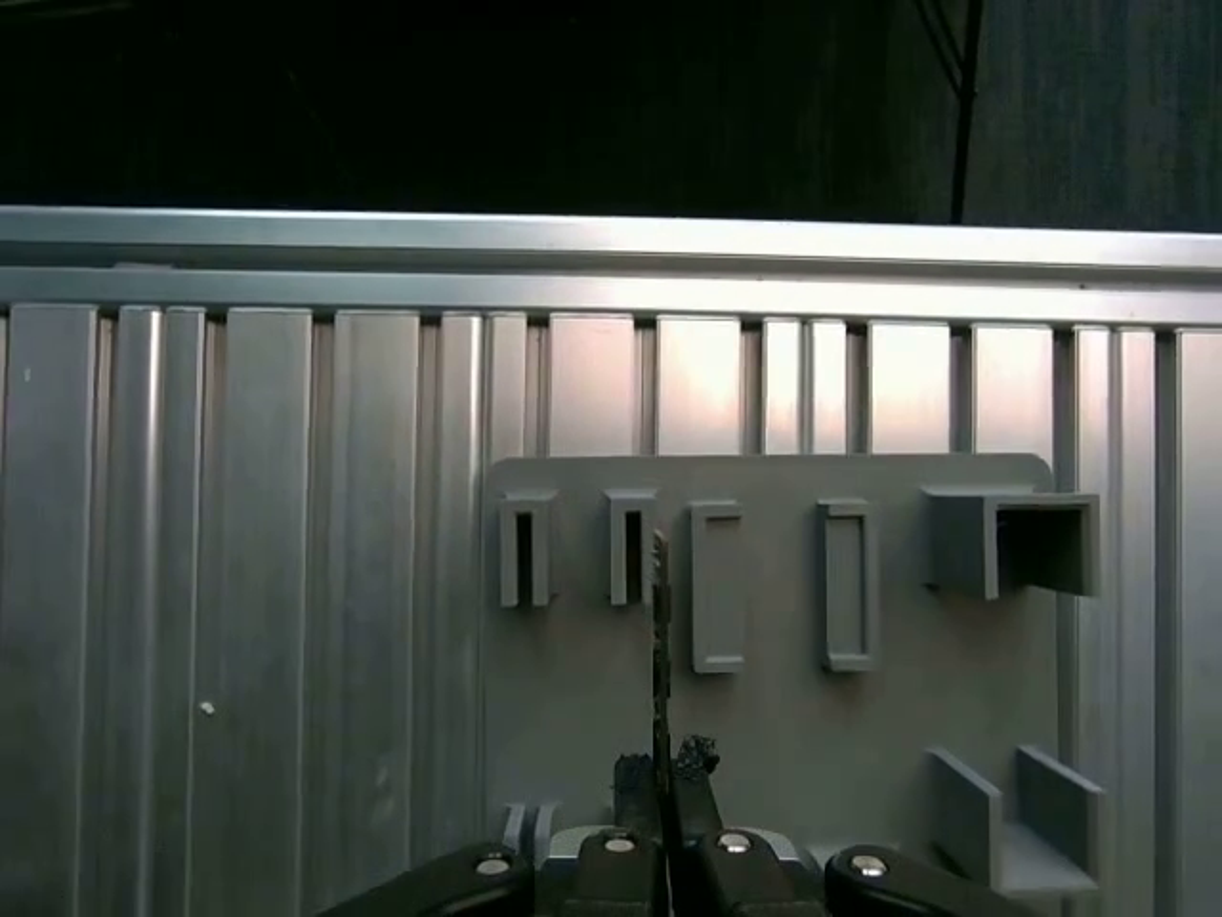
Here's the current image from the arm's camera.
Not the length, the width: how wide is one of the slotted holder blocks? Round it.
2 cm
How far into the scene is the slotted holder blocks, counting from the camera? Round it.
26 cm
Camera-to-grey holder plate range? Round it.
27 cm
Estimate the actual length of one of the slotted holder blocks. Round it.
6 cm
